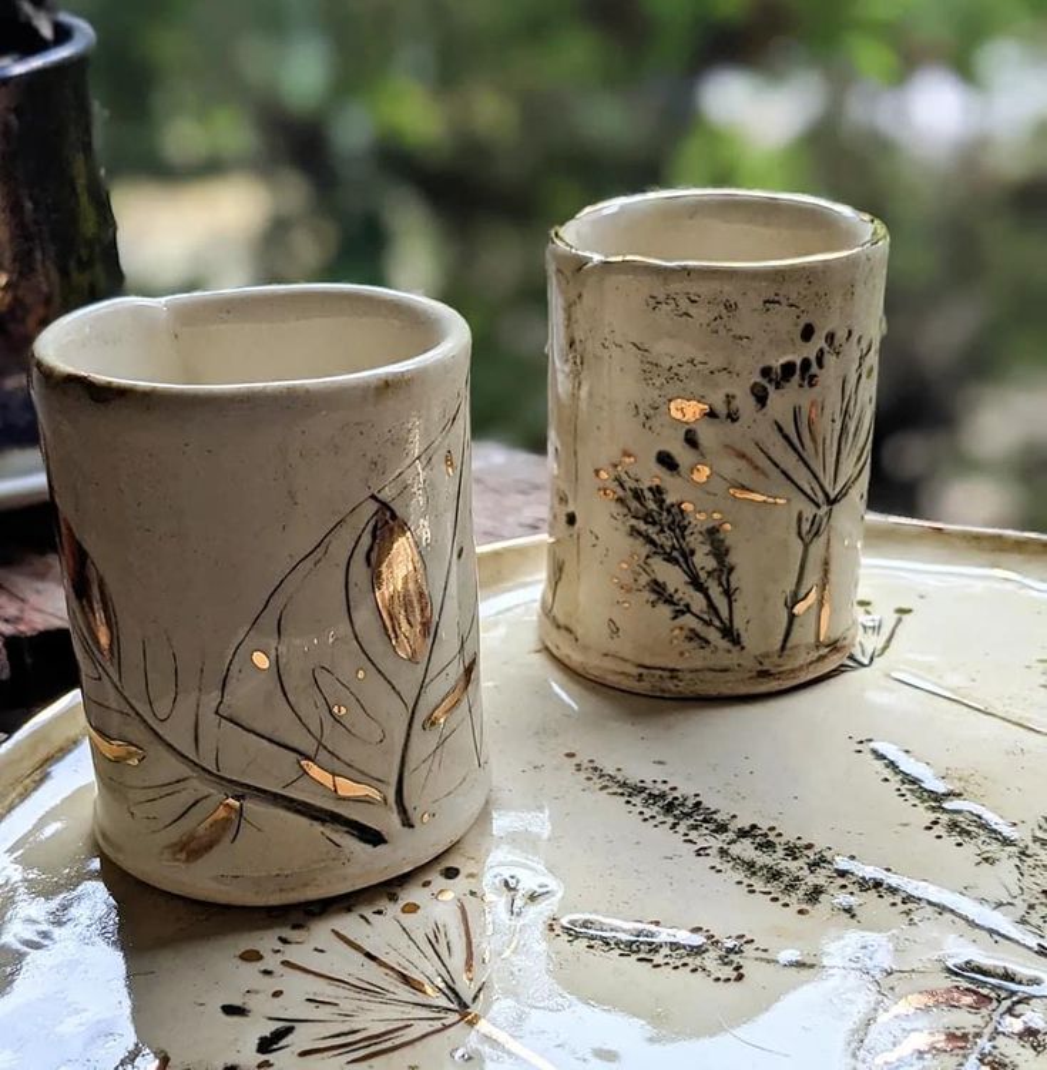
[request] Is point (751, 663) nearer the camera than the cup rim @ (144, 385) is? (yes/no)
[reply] no
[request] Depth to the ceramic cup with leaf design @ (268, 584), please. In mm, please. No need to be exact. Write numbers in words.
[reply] three hundred sixty-two millimetres
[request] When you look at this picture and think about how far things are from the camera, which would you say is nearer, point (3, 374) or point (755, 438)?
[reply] point (755, 438)
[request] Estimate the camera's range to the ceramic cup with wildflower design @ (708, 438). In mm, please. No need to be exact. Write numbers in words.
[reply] four hundred twenty-six millimetres
